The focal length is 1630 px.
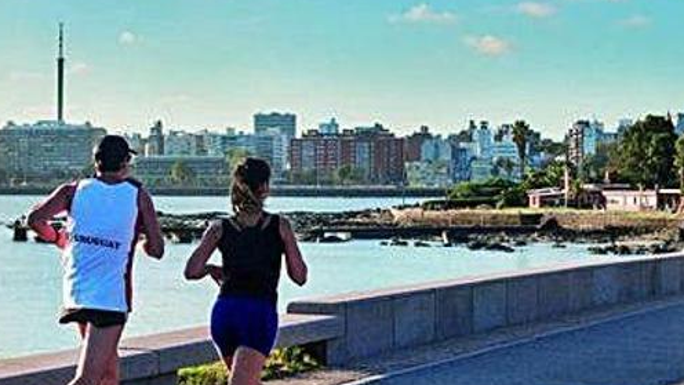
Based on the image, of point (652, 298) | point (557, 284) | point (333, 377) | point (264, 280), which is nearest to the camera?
point (264, 280)

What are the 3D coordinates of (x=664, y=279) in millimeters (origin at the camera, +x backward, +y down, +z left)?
(-23707, 1248, -4609)

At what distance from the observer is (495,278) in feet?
57.6

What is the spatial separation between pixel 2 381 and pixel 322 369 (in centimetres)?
435

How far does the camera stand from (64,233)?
7997mm

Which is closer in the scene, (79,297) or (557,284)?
(79,297)

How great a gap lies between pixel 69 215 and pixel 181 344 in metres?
3.33

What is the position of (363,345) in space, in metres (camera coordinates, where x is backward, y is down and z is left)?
(-14.20, 1.33, -0.19)

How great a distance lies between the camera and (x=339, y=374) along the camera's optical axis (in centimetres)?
1303

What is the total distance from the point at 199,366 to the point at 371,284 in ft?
171

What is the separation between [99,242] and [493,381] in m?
5.85

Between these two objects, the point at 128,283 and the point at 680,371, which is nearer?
the point at 128,283

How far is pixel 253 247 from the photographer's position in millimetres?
7818

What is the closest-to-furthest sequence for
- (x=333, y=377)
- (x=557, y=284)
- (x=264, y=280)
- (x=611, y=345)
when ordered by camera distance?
(x=264, y=280), (x=333, y=377), (x=611, y=345), (x=557, y=284)

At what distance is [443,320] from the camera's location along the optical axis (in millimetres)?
16068

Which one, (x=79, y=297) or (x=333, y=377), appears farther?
(x=333, y=377)

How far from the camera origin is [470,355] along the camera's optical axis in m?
14.8

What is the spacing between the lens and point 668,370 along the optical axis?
561 inches

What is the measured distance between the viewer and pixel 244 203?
785cm

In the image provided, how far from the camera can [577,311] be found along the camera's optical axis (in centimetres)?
1996

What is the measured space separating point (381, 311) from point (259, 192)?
22.6ft

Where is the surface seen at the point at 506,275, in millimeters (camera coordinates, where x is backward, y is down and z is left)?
(-18160, 916, -1818)

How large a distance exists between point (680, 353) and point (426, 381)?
3745 mm
